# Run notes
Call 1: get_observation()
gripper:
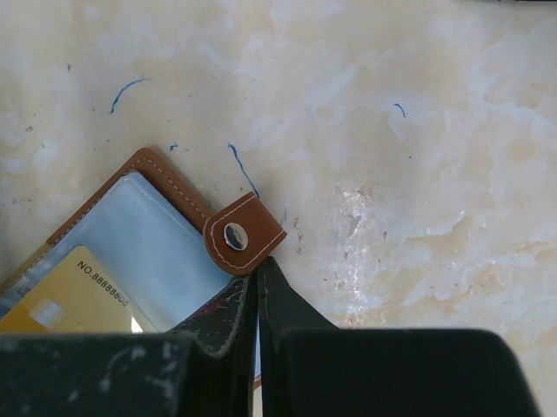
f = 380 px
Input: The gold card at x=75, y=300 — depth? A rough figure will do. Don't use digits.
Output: One hundred forty-three millimetres.
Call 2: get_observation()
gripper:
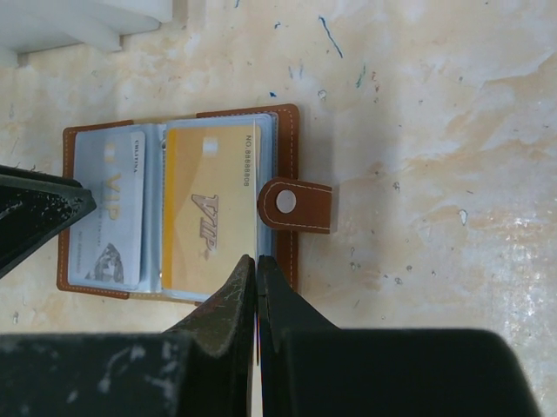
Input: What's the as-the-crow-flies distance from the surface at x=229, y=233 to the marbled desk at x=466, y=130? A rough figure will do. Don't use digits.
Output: One hundred seventeen millimetres.
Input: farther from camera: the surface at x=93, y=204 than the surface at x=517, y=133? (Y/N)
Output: Y.
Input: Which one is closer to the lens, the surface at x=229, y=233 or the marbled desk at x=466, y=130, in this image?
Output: The marbled desk at x=466, y=130.
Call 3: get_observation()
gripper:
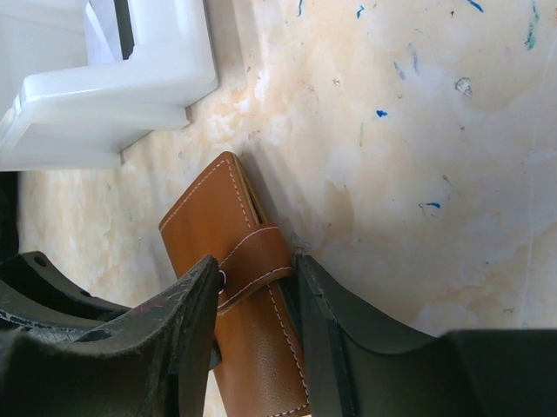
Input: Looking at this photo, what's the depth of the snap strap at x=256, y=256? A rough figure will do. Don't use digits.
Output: One hundred forty-five millimetres.
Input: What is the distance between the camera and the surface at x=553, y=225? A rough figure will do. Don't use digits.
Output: Ninety-five millimetres.
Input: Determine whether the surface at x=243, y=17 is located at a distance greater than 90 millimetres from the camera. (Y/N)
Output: Y.
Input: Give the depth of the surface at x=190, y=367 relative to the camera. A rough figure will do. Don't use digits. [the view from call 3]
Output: Eighty-nine millimetres.
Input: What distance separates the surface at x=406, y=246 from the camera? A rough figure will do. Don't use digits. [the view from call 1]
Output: One hundred fifty-seven millimetres.
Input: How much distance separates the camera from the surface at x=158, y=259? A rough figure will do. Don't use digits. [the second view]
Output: Two hundred three millimetres.
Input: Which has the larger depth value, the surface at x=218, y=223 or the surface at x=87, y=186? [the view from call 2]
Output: The surface at x=87, y=186.
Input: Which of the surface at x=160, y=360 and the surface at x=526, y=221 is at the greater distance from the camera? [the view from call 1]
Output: The surface at x=526, y=221.
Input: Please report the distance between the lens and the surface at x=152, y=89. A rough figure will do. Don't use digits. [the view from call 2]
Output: Two hundred eighteen millimetres.
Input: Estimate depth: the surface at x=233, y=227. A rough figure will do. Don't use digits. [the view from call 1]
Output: One hundred forty-three millimetres.
